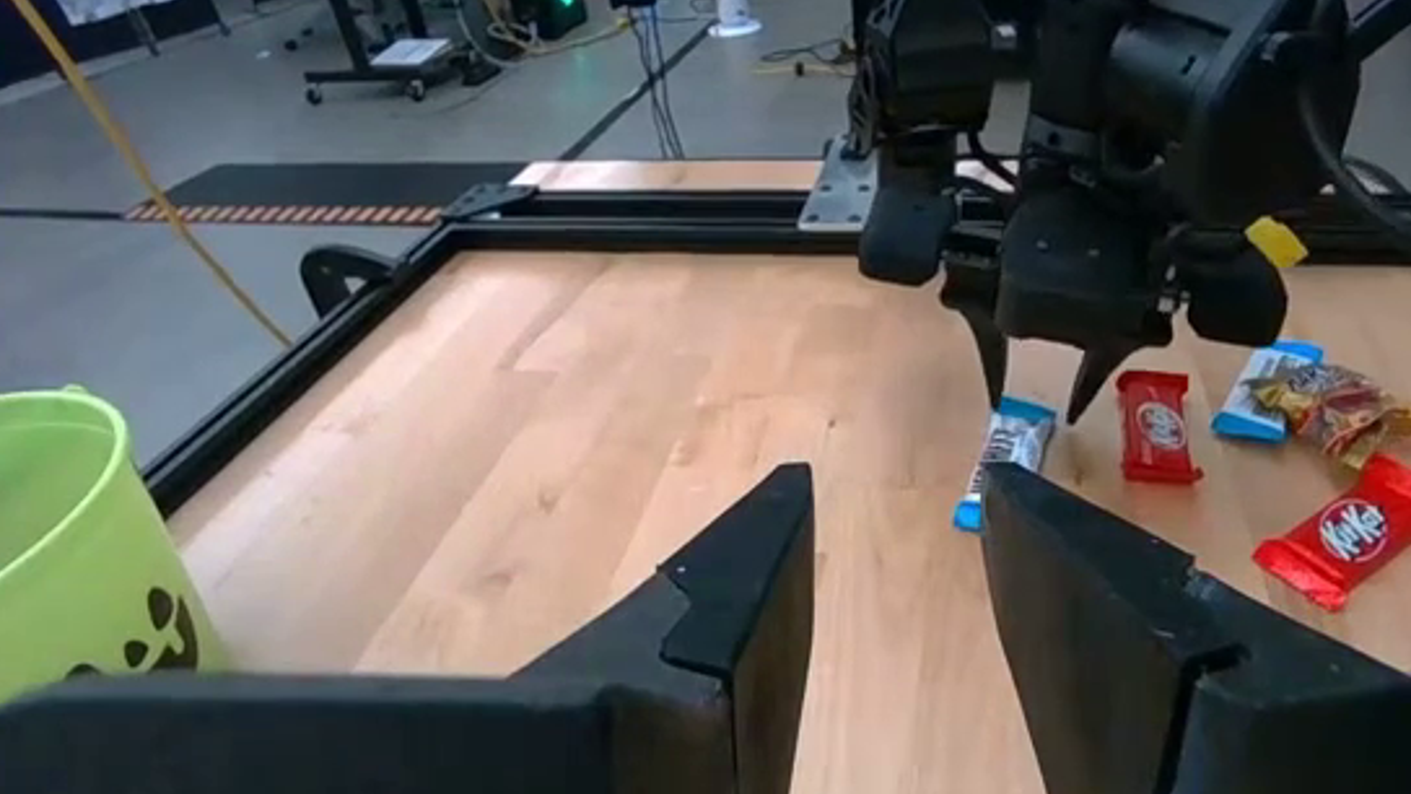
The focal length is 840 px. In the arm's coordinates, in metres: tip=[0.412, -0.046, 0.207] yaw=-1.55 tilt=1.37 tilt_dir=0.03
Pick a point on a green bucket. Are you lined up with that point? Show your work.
Green bucket: at (60, 553)
Going straight down, the gripper lands: below the picture
Offset right in the picture ≈ -0.258 m
Offset up in the picture ≈ 0.110 m
Picture right, in the arm's axes = (cos(yaw), sin(yaw)) = (cos(-1.55), sin(-1.55)) = (0.021, -1.000)
Picture up, in the arm's axes = (-sin(yaw), cos(yaw)) = (1.000, 0.021)
Move = offset right × picture right + offset up × picture up = -0.258 × (0.021, -1.000) + 0.110 × (1.000, 0.021) = (0.105, 0.260) m
Target = tip + move = (0.412, -0.046) + (0.105, 0.260) = (0.517, 0.214) m
Distance to move = √(0.105² + 0.260²) = 0.280 m
Lined up (within 0.02 m)? 0.280 ≥ 0.02, so no
